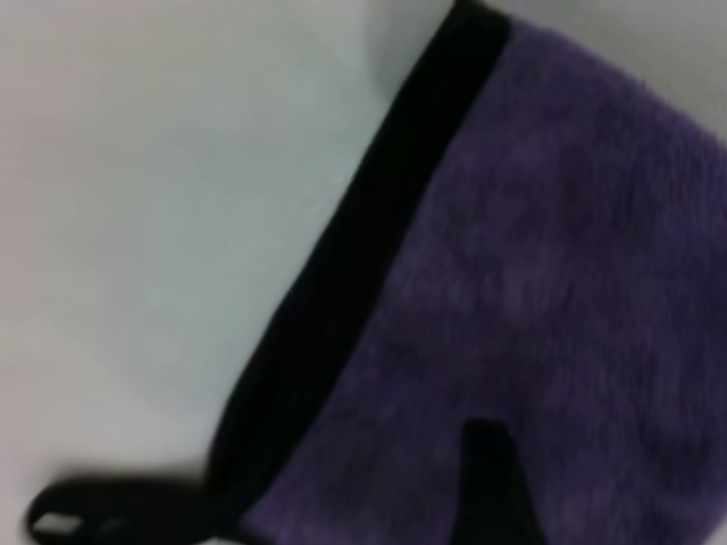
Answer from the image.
**Question:** Is the separation between the surface at (414, 348) and the camera under 4.4 inches? Return JSON.
**Answer:** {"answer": false}

**Question:** camera to the surface at (659, 365) distance pls
[inches] Return JSON.
**Answer:** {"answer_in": 5.6}

**Question:** Along the viewing direction, how far away is the surface at (603, 161) (inches)? Return JSON.
**Answer:** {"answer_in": 5.4}

**Question:** How far is the surface at (276, 172) to the surface at (414, 348) (inches)? Return JSON.
**Answer:** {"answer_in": 1.8}

**Question:** Tell me how far into the scene the surface at (276, 172) sits, measured from the camera. [inches] Return JSON.
**Answer:** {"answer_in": 5.6}

**Question:** Estimate the distance that separates the surface at (587, 174) and the surface at (353, 208). [inches] Return JSON.
**Answer:** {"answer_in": 1.9}

**Question:** I'd like the distance from the camera to the surface at (587, 174). [inches] Return JSON.
**Answer:** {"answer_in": 5.5}

